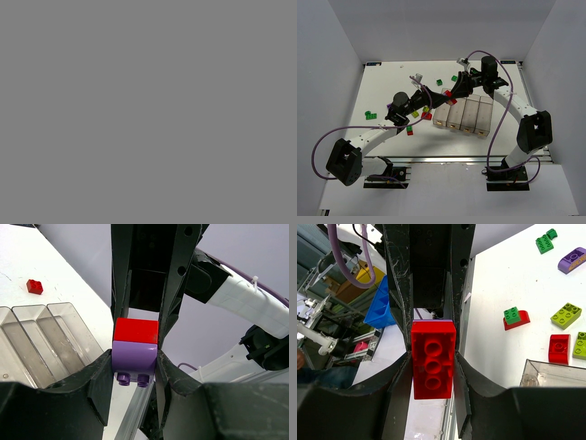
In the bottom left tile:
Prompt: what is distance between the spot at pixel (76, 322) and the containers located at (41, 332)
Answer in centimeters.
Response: 9.3 cm

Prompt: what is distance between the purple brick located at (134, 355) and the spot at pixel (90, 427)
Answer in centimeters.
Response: 5.6 cm

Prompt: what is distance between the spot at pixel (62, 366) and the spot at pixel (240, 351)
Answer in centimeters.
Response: 41.9 cm

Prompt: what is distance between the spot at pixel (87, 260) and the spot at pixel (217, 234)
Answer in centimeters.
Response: 49.6 cm

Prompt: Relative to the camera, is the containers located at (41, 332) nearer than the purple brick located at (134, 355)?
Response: no

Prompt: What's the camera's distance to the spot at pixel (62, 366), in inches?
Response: 16.7 in

